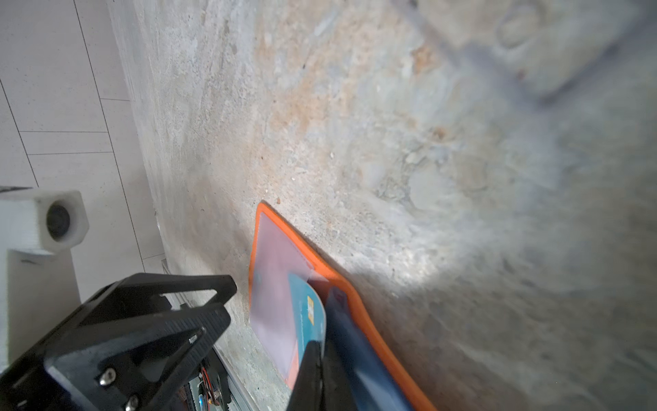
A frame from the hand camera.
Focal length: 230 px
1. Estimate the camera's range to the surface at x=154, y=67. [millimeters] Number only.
262
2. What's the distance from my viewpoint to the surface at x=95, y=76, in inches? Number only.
18.1
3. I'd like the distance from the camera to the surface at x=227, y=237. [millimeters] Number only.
201
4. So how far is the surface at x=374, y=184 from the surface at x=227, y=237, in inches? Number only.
6.2
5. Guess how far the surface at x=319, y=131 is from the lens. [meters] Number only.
0.094
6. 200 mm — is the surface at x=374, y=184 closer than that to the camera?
Yes.
